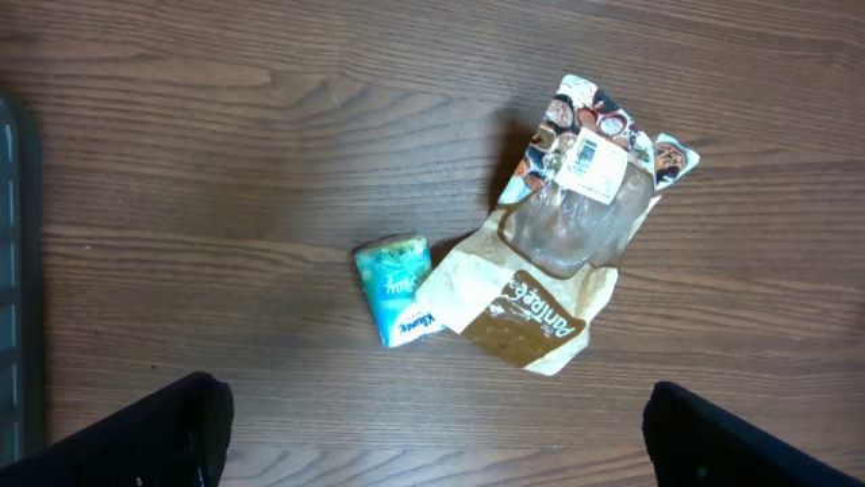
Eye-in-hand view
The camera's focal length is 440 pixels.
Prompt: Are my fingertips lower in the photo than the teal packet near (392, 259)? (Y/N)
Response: Y

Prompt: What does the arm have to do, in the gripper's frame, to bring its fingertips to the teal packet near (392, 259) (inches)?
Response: 1.2 left; 2.9 down; 8.0 forward

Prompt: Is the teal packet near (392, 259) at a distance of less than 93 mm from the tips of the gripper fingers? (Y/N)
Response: N

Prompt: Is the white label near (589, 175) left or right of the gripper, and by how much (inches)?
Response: 4.1 right

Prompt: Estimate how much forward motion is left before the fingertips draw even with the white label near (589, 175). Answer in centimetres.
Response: 21.6

